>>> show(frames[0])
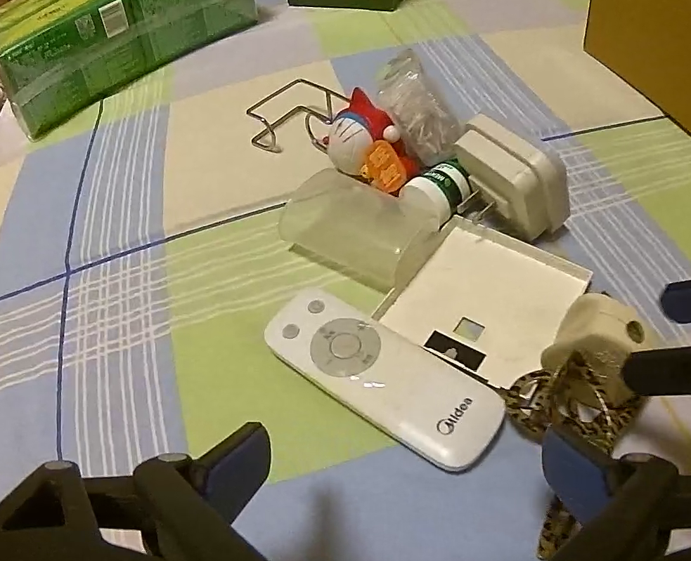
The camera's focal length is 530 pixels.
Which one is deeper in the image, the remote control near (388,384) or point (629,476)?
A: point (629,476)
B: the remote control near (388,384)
B
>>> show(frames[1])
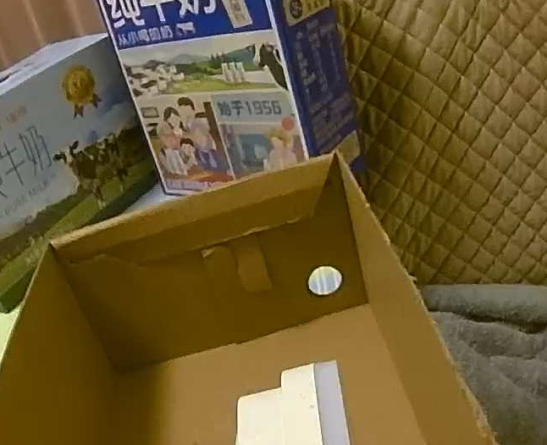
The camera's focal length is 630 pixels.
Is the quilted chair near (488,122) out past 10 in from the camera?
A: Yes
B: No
A
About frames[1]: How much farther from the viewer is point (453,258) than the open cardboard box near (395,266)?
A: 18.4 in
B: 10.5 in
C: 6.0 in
A
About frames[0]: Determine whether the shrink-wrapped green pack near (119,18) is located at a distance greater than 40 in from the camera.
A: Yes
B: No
B
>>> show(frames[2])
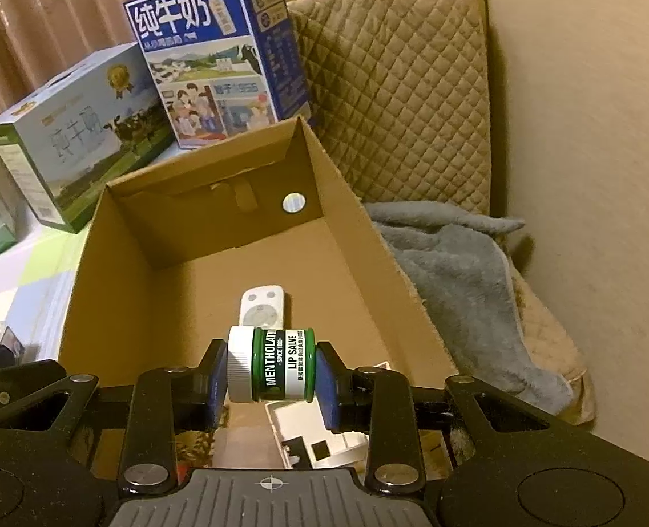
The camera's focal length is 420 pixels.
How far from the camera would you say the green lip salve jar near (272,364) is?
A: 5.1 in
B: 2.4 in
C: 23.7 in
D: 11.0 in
A
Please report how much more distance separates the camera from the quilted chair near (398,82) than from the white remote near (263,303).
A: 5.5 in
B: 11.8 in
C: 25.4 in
B
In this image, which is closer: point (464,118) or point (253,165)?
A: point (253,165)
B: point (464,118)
A
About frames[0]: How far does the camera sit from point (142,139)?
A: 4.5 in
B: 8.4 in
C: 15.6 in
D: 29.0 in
C
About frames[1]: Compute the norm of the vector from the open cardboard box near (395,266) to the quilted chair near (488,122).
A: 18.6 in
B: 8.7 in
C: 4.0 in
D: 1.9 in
A
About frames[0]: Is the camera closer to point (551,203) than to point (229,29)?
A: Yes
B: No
A
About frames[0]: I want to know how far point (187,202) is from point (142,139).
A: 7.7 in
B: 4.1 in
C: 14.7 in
B
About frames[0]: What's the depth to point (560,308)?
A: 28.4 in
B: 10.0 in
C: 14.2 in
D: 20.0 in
B
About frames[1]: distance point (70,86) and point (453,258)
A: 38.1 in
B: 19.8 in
B
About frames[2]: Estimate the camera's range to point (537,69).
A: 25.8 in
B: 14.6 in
A
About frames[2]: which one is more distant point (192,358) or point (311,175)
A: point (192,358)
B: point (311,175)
B
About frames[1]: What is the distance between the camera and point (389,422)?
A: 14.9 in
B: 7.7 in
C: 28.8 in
A
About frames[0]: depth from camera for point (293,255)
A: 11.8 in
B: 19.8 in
A
